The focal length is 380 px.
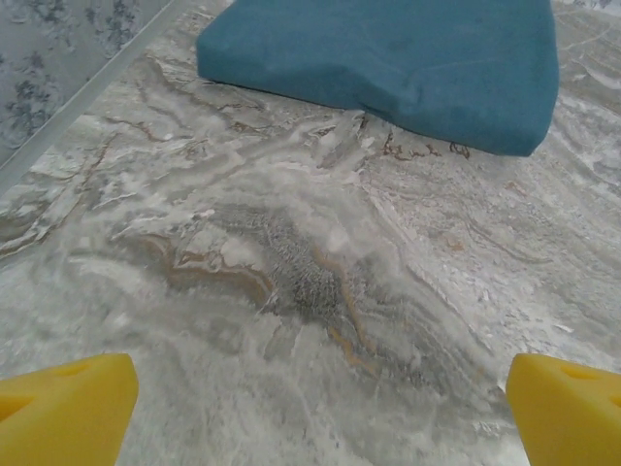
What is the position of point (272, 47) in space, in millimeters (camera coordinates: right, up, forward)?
(-26, 114, 232)

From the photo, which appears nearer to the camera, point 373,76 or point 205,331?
point 205,331

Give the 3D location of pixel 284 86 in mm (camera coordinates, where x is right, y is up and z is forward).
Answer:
(-19, 93, 241)

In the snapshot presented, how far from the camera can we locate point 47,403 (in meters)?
0.067

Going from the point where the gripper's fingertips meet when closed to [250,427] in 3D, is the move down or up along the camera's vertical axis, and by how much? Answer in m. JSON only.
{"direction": "down", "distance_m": 0.047}

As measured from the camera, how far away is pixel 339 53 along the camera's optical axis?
0.750 feet

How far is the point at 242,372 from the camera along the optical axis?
171 mm

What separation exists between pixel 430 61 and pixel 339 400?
0.205m

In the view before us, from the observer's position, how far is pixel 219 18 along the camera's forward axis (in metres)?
0.239

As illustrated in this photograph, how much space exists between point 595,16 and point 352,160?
0.964 feet

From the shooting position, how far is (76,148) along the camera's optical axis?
22.7 centimetres

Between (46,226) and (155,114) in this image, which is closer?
(46,226)

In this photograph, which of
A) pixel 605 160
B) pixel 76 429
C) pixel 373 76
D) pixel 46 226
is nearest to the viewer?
pixel 76 429

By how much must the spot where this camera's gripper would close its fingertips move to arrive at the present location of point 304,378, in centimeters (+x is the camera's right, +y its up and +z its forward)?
(-0.6, -3.0, 7.9)

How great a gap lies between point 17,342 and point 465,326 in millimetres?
210

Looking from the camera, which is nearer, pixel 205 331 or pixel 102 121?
pixel 205 331

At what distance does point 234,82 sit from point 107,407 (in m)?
0.216

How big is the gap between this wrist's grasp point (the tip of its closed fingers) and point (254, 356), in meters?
0.089

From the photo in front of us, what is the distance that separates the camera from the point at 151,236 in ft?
0.660

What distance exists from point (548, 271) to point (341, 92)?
0.521ft

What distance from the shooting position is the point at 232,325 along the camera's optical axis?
18.1 centimetres

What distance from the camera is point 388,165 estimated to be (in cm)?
23.6

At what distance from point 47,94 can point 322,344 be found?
286 mm

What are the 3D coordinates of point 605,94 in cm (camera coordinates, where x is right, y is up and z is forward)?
(22.2, 10.6, 28.7)

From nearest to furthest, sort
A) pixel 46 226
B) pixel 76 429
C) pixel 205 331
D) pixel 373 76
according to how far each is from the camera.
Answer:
pixel 76 429, pixel 205 331, pixel 46 226, pixel 373 76

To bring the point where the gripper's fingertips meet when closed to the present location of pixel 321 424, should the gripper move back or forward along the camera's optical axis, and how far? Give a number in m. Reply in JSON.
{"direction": "forward", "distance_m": 0.070}

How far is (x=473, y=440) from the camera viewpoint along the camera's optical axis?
0.163 m
